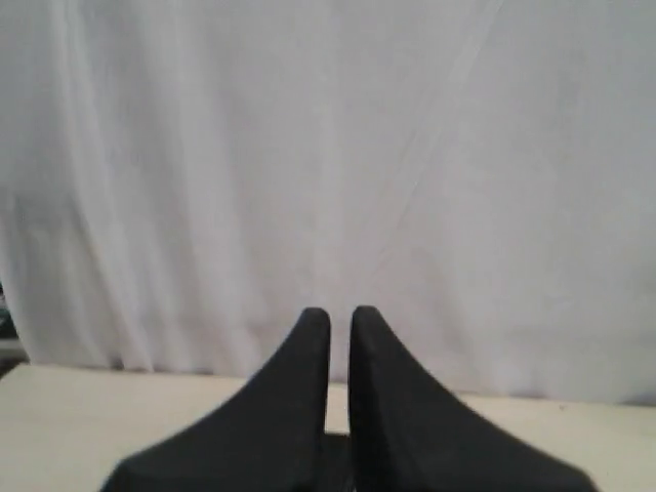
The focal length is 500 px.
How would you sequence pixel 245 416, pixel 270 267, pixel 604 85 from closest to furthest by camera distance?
pixel 245 416
pixel 604 85
pixel 270 267

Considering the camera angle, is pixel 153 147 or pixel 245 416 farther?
pixel 153 147

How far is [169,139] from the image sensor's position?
677 mm

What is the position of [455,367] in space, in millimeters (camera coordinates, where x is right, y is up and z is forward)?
(193, -208, 760)

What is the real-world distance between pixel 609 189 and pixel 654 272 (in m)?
0.133

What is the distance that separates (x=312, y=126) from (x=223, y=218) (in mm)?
187

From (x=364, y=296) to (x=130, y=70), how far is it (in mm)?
434

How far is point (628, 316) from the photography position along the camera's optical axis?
67.6 cm

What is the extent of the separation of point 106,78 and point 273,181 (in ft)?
0.823

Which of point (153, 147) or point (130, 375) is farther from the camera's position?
point (130, 375)

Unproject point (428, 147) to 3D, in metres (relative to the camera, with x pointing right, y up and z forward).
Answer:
(0.127, 0.101, 0.626)

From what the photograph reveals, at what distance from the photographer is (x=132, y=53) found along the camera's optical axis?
2.097 ft

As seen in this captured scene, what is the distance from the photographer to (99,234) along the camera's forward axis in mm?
741

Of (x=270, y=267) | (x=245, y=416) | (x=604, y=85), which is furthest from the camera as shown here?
(x=270, y=267)

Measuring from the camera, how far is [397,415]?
7.0 centimetres

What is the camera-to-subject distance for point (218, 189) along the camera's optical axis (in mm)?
694

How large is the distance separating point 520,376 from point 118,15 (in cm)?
73.0

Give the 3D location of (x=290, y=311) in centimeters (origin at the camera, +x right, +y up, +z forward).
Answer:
(-5.4, -12.4, 75.8)

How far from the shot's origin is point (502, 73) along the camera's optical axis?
57.9 cm

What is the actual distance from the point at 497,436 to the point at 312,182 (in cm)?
61.1

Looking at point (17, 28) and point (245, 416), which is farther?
point (17, 28)

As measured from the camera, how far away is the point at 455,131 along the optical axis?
61.3 cm

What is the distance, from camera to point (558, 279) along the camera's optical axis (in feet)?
2.209
